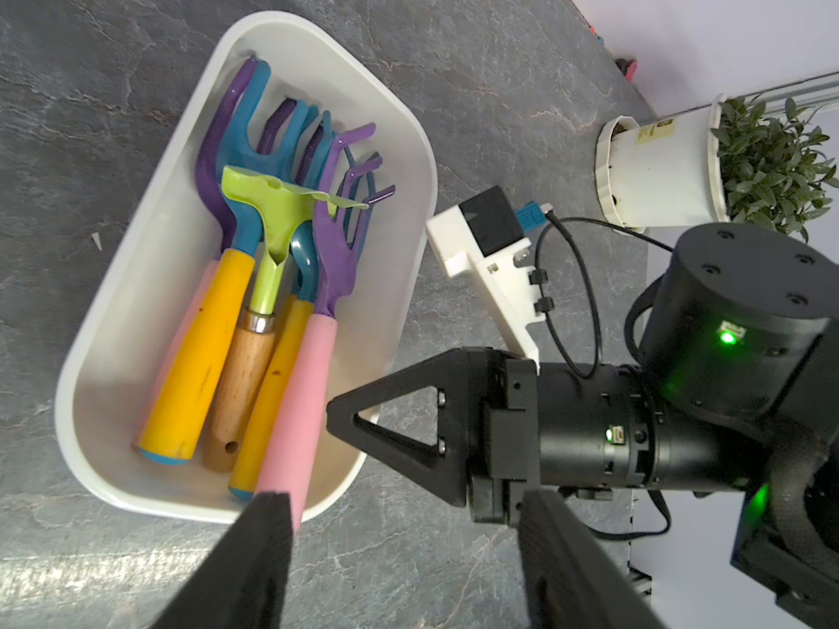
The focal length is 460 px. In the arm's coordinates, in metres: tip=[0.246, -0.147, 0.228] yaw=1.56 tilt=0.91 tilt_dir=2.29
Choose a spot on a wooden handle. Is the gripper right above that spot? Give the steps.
Wooden handle: at (251, 345)
Spot straight below the gripper: (398, 514)
Offset right in the image ≈ 0.050 m (as if seen from straight overhead; perspective puts the point's pixel left of the landing spot)
Offset up in the image ≈ 0.019 m
Image right, in the arm's axes = (cos(yaw), sin(yaw)) = (cos(1.56), sin(1.56)) = (0.011, 1.000)
Image up, in the arm's axes = (-sin(yaw), cos(yaw)) = (-1.000, 0.011)
Move = offset right × image right + offset up × image up = 0.050 × (0.011, 1.000) + 0.019 × (-1.000, 0.011) = (-0.018, 0.050) m
Target = tip + move = (0.246, -0.147) + (-0.018, 0.050) = (0.228, -0.097) m
Length of the move = √((-0.018)² + 0.050²) = 0.053 m
Lined up (within 0.02 m)? 0.053 ≥ 0.02, so no
